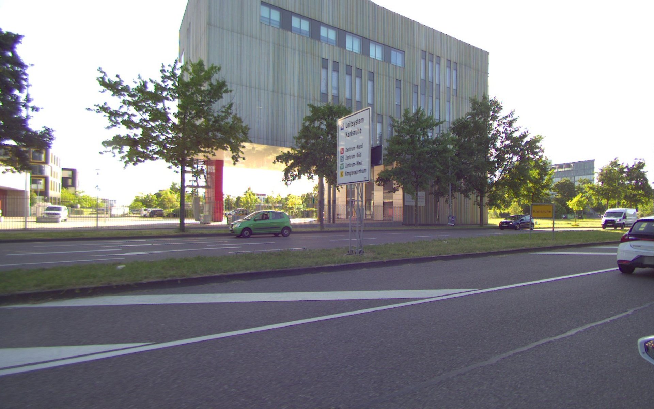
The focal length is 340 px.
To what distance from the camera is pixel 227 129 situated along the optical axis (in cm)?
2092

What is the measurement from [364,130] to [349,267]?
147 inches

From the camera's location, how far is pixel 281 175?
82.1 feet

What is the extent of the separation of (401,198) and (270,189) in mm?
37856

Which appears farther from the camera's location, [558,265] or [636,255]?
[558,265]

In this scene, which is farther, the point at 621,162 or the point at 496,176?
the point at 621,162

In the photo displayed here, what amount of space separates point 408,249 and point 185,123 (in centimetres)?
1475

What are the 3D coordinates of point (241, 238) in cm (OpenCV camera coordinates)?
(-414, 143, 1578)

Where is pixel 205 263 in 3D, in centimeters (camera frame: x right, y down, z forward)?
(-263, 114, 710)

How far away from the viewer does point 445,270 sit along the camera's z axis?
7.90 meters

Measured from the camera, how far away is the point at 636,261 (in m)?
7.25

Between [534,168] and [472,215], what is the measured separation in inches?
463

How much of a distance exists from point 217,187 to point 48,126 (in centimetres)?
2140

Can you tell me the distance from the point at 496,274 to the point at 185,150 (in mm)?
17732

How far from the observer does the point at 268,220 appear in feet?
62.5

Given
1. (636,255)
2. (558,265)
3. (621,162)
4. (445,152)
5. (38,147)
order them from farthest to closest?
(621,162)
(445,152)
(38,147)
(558,265)
(636,255)

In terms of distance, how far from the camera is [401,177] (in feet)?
96.6

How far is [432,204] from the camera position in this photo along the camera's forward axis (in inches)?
1647

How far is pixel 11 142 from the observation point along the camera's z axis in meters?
17.0

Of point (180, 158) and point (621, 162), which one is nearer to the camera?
point (180, 158)

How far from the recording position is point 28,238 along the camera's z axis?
51.1 ft

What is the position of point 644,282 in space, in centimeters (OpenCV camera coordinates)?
(659, 151, 702)

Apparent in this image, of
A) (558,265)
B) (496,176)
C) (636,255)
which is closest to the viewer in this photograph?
(636,255)
